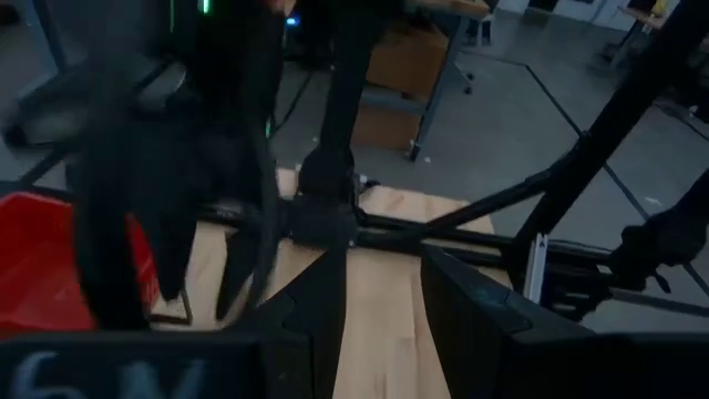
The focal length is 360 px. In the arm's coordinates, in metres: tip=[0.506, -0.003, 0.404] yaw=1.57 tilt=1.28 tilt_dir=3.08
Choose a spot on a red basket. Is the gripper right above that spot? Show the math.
Red basket: at (26, 276)
Where the gripper would land: below the image
Offset right in the image ≈ -0.310 m
Offset up in the image ≈ 0.172 m
Image right, in the arm's axes = (cos(yaw), sin(yaw)) = (cos(1.57), sin(1.57)) = (0.001, 1.000)
Image up, in the arm's axes = (-sin(yaw), cos(yaw)) = (-1.000, 0.001)
Move = offset right * image right + offset up * image up = -0.310 * (0.001, 1.000) + 0.172 * (-1.000, 0.001) = (-0.172, -0.310) m
Target = tip + move = (0.506, -0.003) + (-0.172, -0.310) = (0.334, -0.313) m
Distance to move = sqrt((-0.172)^2 + (-0.310)^2) = 0.355 m
Lined up (within 0.02 m)? 0.355 >= 0.02, so no
